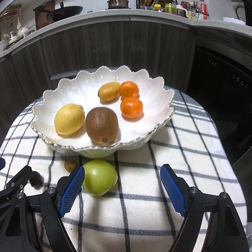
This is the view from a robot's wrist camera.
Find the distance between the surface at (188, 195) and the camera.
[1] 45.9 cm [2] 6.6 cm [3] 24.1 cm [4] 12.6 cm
[2] 6.6 cm
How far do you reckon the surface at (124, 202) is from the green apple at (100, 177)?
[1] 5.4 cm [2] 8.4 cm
[1] 5.4 cm
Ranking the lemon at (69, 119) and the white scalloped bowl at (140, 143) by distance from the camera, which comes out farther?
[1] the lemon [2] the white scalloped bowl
[1] the lemon
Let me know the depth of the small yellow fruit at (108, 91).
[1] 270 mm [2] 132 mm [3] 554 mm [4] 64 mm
[1] 270 mm
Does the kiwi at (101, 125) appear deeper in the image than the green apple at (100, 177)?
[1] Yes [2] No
[1] Yes
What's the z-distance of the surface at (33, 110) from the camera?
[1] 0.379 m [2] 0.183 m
[2] 0.183 m
